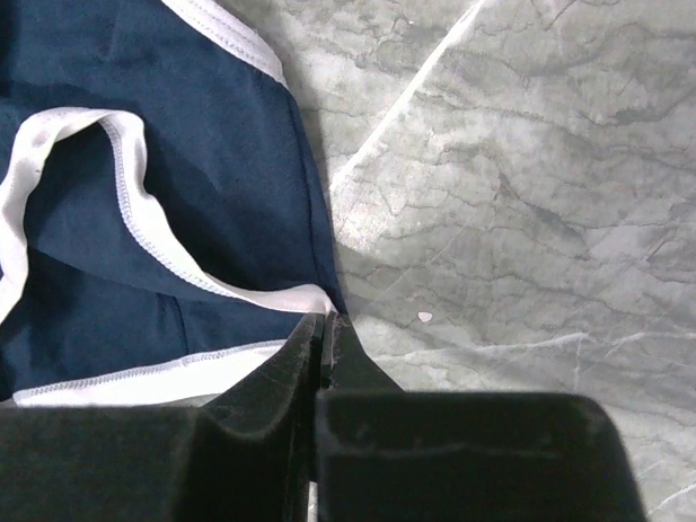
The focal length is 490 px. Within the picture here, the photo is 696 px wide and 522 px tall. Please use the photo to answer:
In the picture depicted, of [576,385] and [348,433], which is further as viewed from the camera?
[576,385]

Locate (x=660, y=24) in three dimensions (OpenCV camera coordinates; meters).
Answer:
(0.072, -0.054, 0.111)

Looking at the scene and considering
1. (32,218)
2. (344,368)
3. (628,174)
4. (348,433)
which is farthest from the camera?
(32,218)

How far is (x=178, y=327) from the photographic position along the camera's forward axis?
18.9 cm

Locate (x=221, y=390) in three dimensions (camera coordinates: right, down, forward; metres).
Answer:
(-0.049, 0.051, 0.191)

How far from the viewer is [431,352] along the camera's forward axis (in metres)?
0.16

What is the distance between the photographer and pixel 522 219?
0.14 metres

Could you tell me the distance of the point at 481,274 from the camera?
14.5 cm

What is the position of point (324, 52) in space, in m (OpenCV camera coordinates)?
(-0.007, -0.059, 0.138)

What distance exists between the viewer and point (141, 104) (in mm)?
160

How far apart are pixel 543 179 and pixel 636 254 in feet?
0.10

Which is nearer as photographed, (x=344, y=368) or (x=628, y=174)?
(x=344, y=368)

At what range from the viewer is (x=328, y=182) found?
5.94 inches

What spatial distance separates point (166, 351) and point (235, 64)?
0.11m

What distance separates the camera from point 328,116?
0.14 metres

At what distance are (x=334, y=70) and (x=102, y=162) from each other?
8.8 cm

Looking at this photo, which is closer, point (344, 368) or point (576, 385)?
point (344, 368)

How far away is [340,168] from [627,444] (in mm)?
122

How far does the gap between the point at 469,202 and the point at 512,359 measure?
0.05m

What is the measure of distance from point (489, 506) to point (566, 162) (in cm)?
11.6

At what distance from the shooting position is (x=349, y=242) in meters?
0.15

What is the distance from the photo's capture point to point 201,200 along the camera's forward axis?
0.16 meters

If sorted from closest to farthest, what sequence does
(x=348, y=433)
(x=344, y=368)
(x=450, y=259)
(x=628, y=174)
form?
(x=348, y=433) < (x=344, y=368) < (x=628, y=174) < (x=450, y=259)
